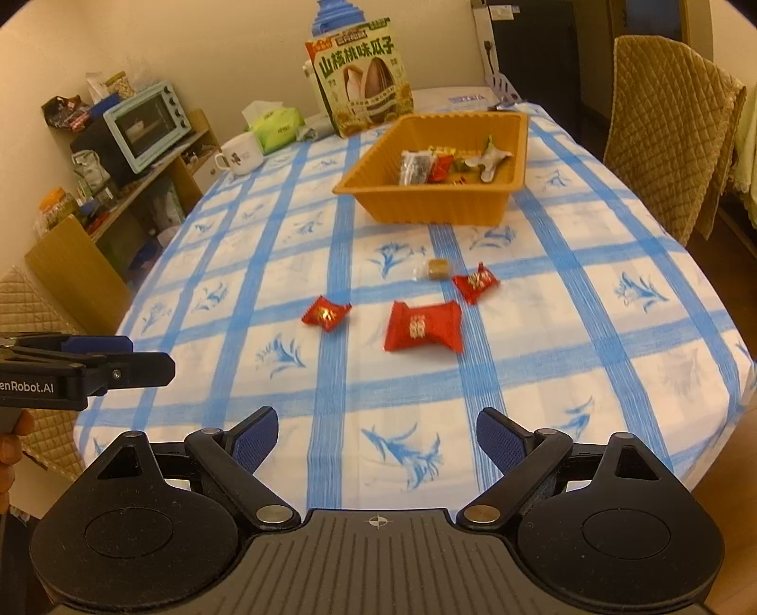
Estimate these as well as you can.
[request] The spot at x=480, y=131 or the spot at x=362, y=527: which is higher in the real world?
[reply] the spot at x=362, y=527
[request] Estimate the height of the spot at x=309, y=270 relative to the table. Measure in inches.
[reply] roughly 0.0 inches
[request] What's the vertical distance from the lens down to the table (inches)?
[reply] roughly 9.5 inches
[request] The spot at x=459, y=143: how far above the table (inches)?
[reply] roughly 0.6 inches
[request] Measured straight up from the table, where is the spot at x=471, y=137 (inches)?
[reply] roughly 1.0 inches
